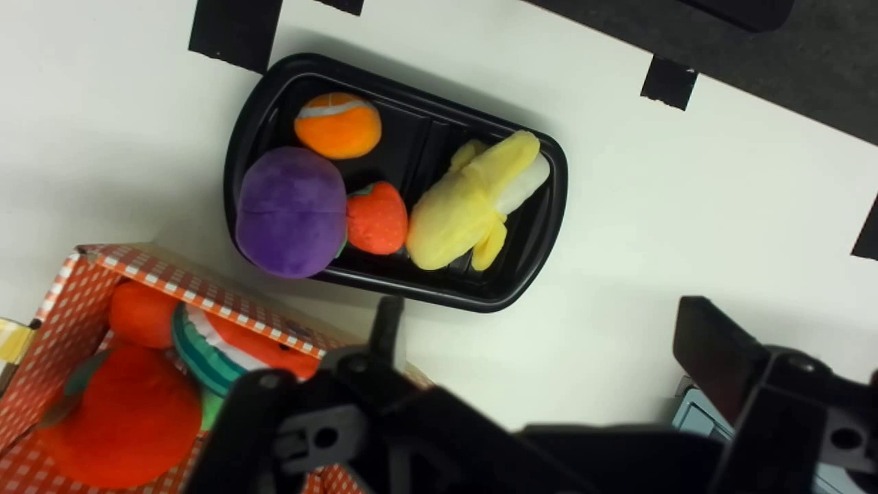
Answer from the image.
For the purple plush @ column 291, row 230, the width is 6.6 centimetres.
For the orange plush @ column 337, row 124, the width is 5.7 centimetres.
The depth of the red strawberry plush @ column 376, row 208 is 35.0 centimetres.
